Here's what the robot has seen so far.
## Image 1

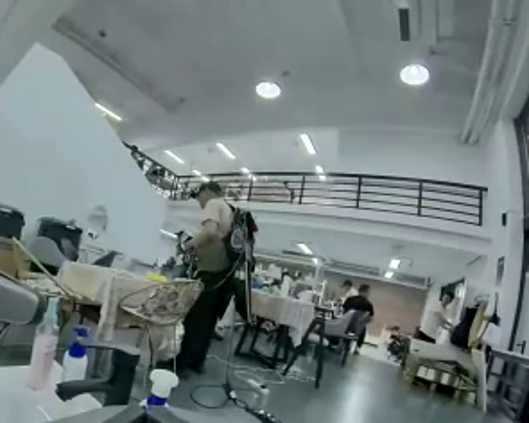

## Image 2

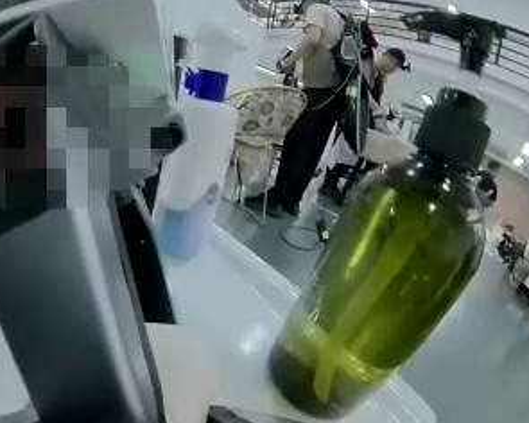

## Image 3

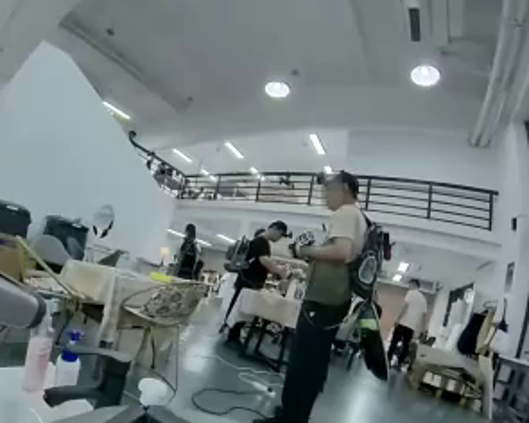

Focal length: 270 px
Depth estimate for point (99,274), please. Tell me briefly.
Looking through the camera, point (99,274) is about 4.3 feet away.
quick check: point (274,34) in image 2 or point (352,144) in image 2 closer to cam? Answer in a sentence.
Depth-wise, of point (274,34) in image 2 and point (352,144) in image 2, the nearer is point (352,144) in image 2.
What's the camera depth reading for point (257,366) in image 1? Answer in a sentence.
The distance between the lens and point (257,366) in image 1 is 8.0 feet.
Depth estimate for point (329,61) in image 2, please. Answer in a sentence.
Seen from the camera, point (329,61) in image 2 lies at a depth of 5.2 feet.
